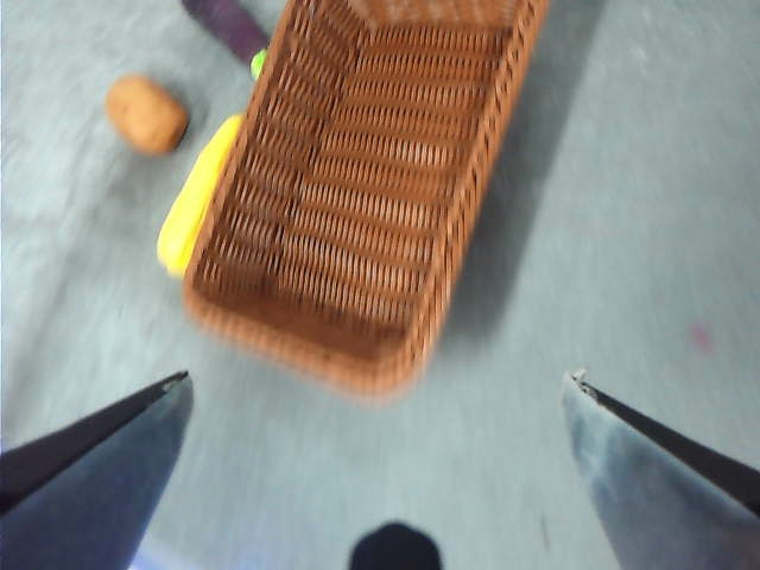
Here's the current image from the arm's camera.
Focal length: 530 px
Relative to the TCP, is the woven brown basket at pixel <325, 264> off to the right? (Y/N)
=> N
Would you say the potato at pixel <146, 115> is less than 40 inches from the gripper's fingertips? (Y/N)
=> Y
What's the approach-axis offset to the woven brown basket at pixel <325, 264> from the fingertips? Measure in inches. Just the number.
=> 10.3
